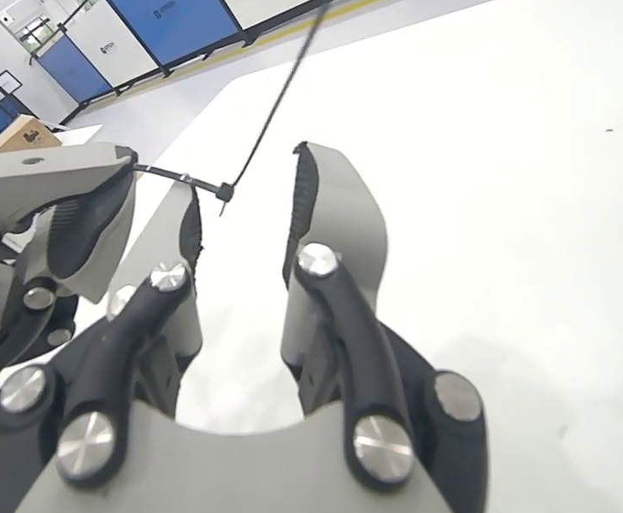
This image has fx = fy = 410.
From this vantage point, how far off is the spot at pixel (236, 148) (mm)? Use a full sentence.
Seen from the camera, the spot at pixel (236, 148) lies at a depth of 479mm.
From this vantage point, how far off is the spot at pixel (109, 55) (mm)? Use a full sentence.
Seen from the camera, the spot at pixel (109, 55) lies at a depth of 3515mm.
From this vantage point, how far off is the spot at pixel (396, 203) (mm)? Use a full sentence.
Seen from the camera, the spot at pixel (396, 203) lies at a depth of 297mm.
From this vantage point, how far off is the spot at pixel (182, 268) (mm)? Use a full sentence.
Seen from the camera, the spot at pixel (182, 268) lies at a depth of 88mm.
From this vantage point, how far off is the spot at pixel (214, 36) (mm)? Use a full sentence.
Seen from the camera, the spot at pixel (214, 36) lies at a depth of 2921mm.
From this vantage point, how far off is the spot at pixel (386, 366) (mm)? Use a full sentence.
Seen from the camera, the spot at pixel (386, 366) lies at a depth of 74mm.
